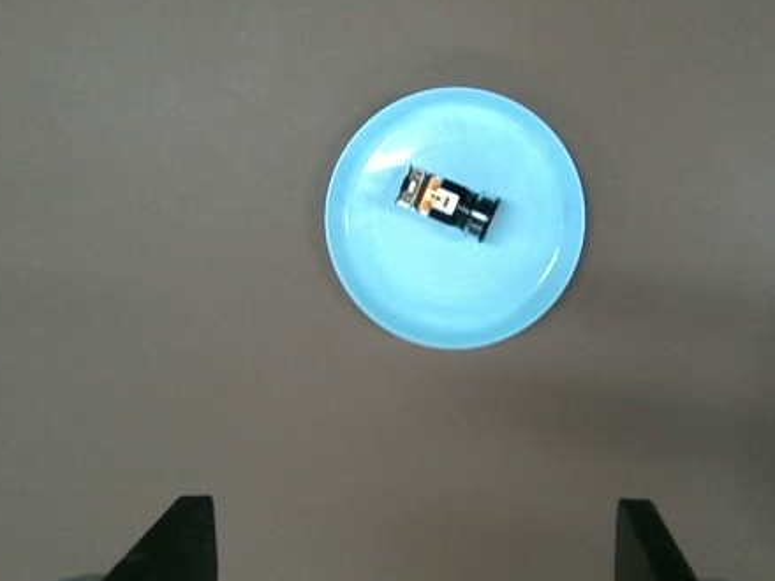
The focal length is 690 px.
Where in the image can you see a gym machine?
gym machine not visible
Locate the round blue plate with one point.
[457, 293]
